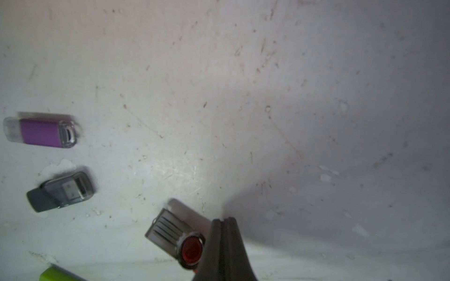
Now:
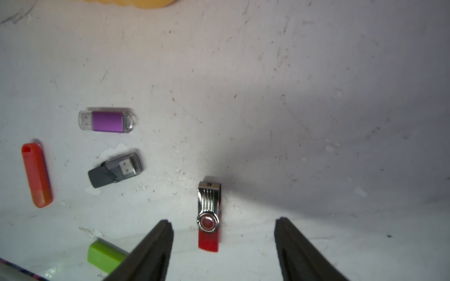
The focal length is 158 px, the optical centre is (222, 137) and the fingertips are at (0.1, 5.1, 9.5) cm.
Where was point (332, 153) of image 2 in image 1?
[328, 183]
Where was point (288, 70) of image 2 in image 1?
[275, 72]
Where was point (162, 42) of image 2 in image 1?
[104, 26]
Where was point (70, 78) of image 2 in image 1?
out of view
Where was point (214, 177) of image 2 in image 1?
[182, 205]
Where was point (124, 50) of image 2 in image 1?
[55, 36]
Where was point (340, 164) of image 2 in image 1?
[337, 196]
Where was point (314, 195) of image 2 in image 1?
[303, 231]
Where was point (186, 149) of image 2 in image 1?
[145, 170]
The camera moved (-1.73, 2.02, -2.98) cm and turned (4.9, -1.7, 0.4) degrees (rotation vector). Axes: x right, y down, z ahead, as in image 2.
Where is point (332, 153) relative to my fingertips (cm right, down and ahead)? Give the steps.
In image 1: (328, 183)
Lens distortion: small
Without the rotation = (328, 183) rotated by (-4.9, 1.7, -0.4) degrees = (339, 198)
Shift in y = 198 − 153 = 45 px
Pixels from centre = 198 − 137 = 61 px
Depth = (focal length × move down − pixels from centre × move ahead) ÷ shift = (158 × 2.02 − 61 × (-2.98)) ÷ 45 = (319.16 − (-181.78)) ÷ 45 = 500.94 ÷ 45 = 11.1 cm
Right of the camera = (x − centre x) × depth ÷ focal length = (332 − 222) × 11.1 ÷ 158 = 7.7 cm
Down from the camera = (y − centre y) × depth ÷ focal length = (153 − 137) × 11.1 ÷ 158 = 1.1 cm
Offset = (right, down, depth) − fingertips = (7.7, 1.1, 11.1) − (0.1, 5.1, 9.5) = (7.6, -4.0, 1.6) cm
Is that point where the fingertips would close? no
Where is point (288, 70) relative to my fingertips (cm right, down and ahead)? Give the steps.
In image 1: (275, 72)
Lens distortion: small
Without the rotation = (275, 72) rotated by (-4.9, 1.7, -0.4) degrees = (278, 86)
Shift in y = 86 − 70 = 16 px
Pixels from centre = 86 − 137 = -51 px
Depth = (focal length × move down − pixels from centre × move ahead) ÷ shift = (158 × 2.02 − (-51) × (-2.98)) ÷ 16 = (319.16 − 151.98) ÷ 16 = 167.18 ÷ 16 = 10.4 cm
Right of the camera ≈ 4.4 cm
Down from the camera ≈ -4.1 cm
Offset = (right, down, depth) − fingertips = (4.4, -4.1, 10.4) − (0.1, 5.1, 9.5) = (4.3, -9.2, 0.9) cm
Is that point where the fingertips would close? no
